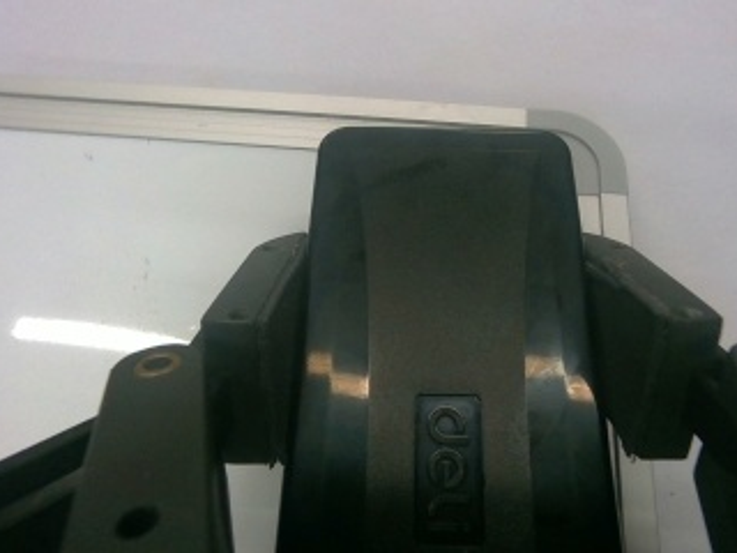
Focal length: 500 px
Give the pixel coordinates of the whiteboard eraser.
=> (447, 335)
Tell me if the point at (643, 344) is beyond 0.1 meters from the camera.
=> no
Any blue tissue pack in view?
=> no
